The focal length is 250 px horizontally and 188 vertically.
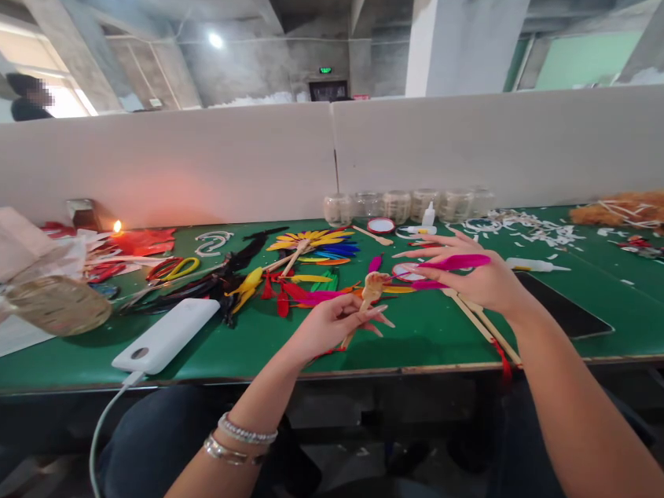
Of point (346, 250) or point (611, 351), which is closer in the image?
point (611, 351)

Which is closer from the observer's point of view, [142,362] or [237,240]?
[142,362]

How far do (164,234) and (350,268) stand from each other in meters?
0.633

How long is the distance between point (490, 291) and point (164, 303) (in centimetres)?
54.5

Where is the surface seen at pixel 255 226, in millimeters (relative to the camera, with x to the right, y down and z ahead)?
(-245, -94, 801)

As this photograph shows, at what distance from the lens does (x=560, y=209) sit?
30.29 inches

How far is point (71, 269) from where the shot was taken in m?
0.610

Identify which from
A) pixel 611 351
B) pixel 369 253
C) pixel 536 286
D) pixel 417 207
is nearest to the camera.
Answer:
pixel 611 351

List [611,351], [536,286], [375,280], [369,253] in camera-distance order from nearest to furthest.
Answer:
[375,280], [611,351], [536,286], [369,253]

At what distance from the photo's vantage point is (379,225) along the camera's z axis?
2.148 feet

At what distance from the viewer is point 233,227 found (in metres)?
0.814

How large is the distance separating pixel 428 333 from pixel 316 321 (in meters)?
0.192

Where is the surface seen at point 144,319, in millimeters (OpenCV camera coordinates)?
(-333, 167, 454)

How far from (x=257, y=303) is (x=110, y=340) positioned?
0.234m

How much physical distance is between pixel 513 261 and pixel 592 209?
0.456 metres

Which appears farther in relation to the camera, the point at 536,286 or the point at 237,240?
the point at 237,240

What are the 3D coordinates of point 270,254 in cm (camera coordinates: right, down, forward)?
(-15.3, 1.9, 62.4)

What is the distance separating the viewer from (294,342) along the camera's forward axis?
0.871 ft

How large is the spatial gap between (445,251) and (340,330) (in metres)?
0.161

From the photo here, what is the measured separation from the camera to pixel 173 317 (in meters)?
0.404

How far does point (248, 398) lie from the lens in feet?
0.786

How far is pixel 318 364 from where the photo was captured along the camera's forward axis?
33.5 cm

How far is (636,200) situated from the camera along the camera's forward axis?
0.655 m
